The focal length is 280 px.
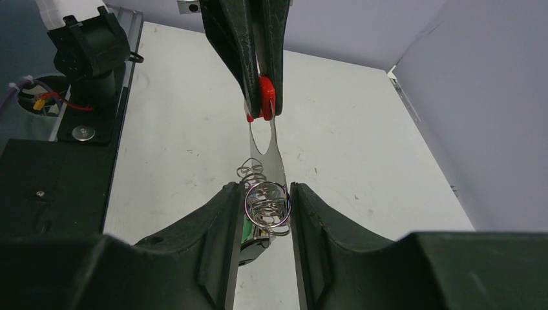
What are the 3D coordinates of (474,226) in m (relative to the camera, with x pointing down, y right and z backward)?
(0.161, 0.454, -0.623)

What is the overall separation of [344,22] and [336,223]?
2.562ft

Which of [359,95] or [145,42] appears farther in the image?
[359,95]

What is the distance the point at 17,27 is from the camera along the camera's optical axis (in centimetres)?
50.7

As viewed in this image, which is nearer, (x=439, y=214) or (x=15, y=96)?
(x=15, y=96)

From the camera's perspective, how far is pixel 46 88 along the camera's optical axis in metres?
0.454

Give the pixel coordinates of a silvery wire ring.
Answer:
(268,225)

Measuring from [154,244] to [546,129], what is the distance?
0.718m

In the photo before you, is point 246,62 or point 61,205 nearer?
point 246,62

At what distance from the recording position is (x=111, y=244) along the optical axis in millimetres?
34

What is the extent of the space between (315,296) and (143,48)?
646mm

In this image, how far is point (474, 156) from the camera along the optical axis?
0.654 metres

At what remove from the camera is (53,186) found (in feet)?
1.215

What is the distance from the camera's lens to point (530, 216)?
1.789 feet

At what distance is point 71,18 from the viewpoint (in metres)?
0.344

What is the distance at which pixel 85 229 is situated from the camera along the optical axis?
355 mm

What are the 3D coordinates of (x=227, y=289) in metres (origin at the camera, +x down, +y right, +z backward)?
(0.048, -0.016, -0.100)

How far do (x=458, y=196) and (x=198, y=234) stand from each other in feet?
2.467
